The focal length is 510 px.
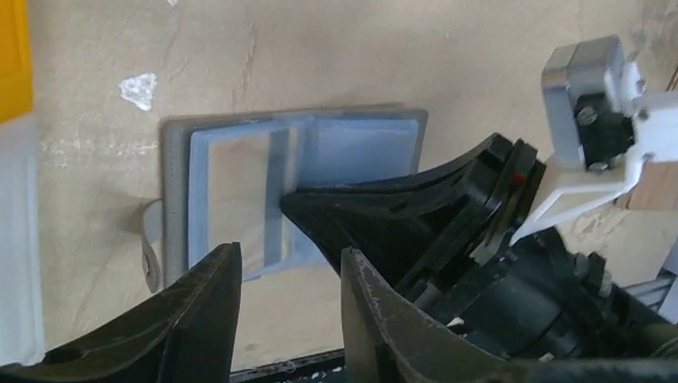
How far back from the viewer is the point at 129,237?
9.84 inches

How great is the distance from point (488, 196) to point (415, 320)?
0.127 metres

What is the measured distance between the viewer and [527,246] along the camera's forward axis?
0.223 metres

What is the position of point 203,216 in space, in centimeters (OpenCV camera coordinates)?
(-7.2, 1.3, 26.4)

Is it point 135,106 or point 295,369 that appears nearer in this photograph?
point 135,106

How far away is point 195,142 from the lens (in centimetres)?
24.4

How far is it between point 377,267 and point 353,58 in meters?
0.116

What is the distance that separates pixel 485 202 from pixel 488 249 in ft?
0.065

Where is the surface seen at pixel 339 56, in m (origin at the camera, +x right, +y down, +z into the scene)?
(0.000, -0.074, 0.276)

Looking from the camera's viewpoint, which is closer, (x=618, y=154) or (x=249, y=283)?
(x=618, y=154)

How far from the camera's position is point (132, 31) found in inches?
8.25

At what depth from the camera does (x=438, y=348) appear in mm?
78

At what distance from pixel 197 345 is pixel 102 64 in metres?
0.161

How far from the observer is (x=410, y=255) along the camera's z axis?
9.93 inches

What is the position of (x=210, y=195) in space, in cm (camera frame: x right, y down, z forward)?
(-6.7, 0.2, 26.1)

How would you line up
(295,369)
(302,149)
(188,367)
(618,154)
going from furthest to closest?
(295,369) > (302,149) > (618,154) > (188,367)

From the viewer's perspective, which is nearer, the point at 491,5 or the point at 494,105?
the point at 491,5

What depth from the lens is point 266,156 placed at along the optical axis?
270 millimetres

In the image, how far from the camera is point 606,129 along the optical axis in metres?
0.174

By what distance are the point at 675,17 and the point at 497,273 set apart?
41.6 centimetres

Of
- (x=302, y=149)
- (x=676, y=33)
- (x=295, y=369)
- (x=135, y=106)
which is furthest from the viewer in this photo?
(x=676, y=33)

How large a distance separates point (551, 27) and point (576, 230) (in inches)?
9.83

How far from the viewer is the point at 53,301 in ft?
0.790
